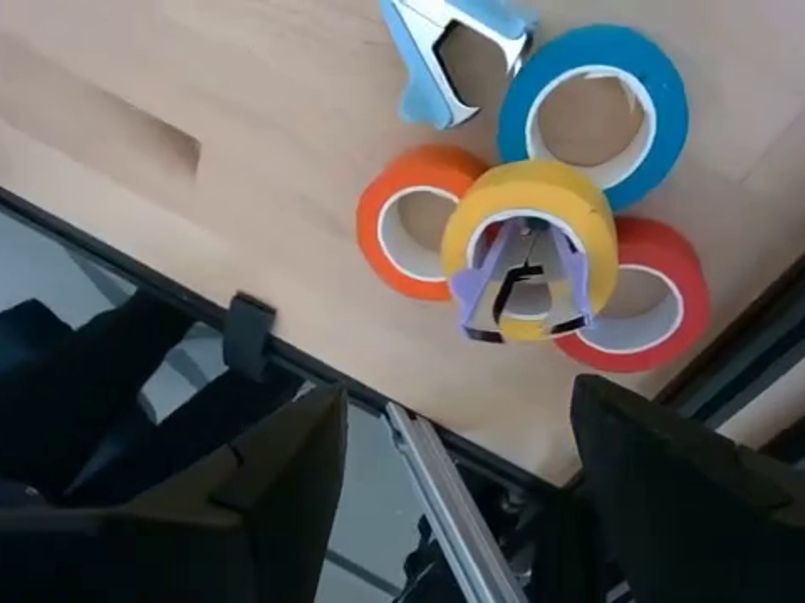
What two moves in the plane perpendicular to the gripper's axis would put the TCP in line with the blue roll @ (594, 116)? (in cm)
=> Right: 5.9 cm / up: 5.1 cm
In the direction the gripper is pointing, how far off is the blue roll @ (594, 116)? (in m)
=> 0.117 m
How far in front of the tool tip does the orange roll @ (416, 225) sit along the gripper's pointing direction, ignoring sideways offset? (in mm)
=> 149 mm
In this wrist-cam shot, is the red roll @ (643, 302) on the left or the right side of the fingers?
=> Right
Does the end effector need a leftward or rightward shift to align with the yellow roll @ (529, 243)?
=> Right
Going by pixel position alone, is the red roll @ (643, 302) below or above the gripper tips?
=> Above
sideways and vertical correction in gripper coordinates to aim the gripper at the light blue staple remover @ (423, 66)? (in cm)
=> Left: 0.5 cm / up: 6.8 cm
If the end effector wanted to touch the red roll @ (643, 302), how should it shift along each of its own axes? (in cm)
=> Right: 9.1 cm / down: 2.5 cm / forward: 12.3 cm
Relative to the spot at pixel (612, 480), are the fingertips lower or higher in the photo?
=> Higher
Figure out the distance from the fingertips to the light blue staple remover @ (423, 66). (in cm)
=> 13.1 cm
